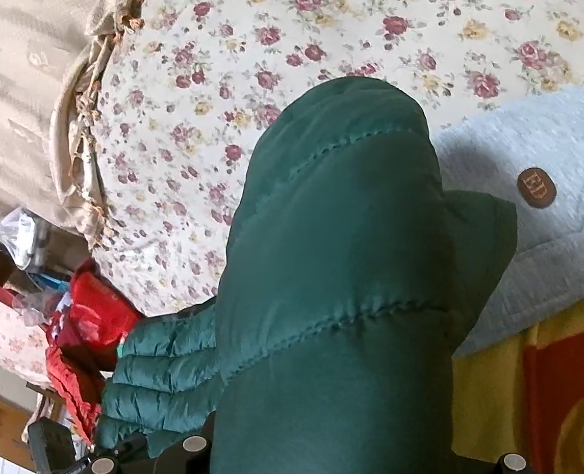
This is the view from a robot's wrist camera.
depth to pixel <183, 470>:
2.2 inches
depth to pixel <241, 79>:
14.1 inches
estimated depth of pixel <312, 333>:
2.4 inches
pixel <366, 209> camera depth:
2.8 inches
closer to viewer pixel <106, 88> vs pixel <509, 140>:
Pixel <509, 140>
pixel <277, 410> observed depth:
2.2 inches
